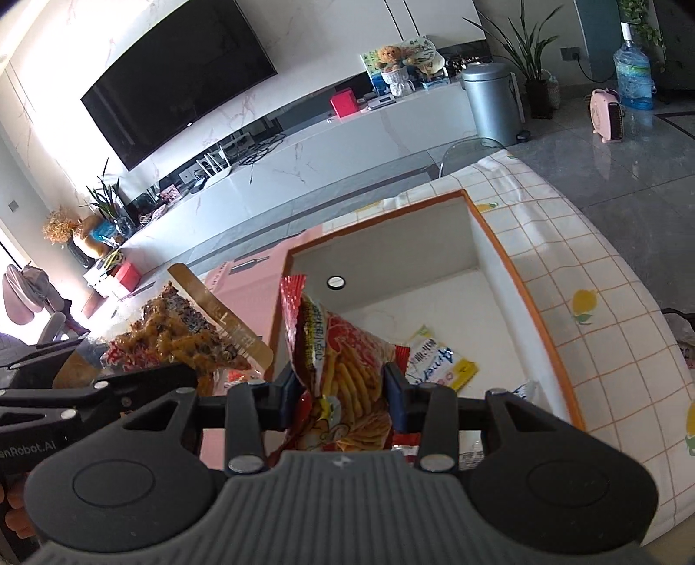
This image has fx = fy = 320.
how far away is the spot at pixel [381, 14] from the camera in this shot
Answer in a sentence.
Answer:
The camera sees the spot at pixel [381, 14] at a depth of 125.3cm.
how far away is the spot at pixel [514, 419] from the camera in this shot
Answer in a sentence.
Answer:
The camera sees the spot at pixel [514, 419] at a depth of 7.4cm.
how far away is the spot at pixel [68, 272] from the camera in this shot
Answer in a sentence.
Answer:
The camera sees the spot at pixel [68, 272] at a depth of 209.1cm.
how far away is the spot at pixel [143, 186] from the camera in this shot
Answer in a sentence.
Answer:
The camera sees the spot at pixel [143, 186] at a depth of 195.8cm.
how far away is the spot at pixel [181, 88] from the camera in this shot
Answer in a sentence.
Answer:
The camera sees the spot at pixel [181, 88] at a depth of 141.1cm.
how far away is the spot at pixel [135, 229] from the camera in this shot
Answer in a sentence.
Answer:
The camera sees the spot at pixel [135, 229] at a depth of 203.9cm.
